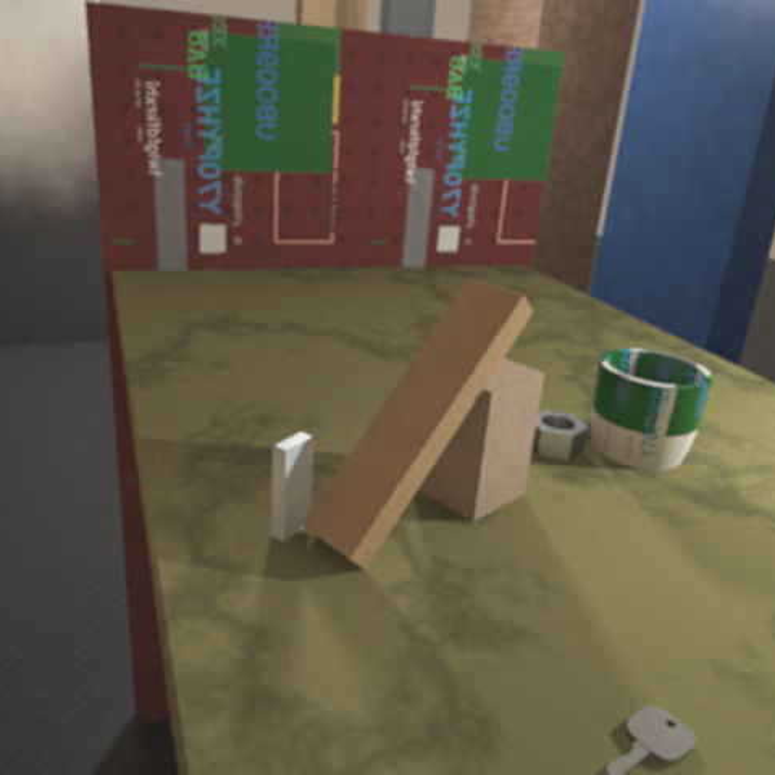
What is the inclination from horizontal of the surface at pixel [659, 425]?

approximately 87 deg

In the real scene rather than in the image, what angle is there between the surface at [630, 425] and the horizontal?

approximately 86 deg

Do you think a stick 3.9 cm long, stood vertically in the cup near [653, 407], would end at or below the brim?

yep

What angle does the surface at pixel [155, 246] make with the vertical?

approximately 0 deg

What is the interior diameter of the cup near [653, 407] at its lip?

approximately 6.9 cm

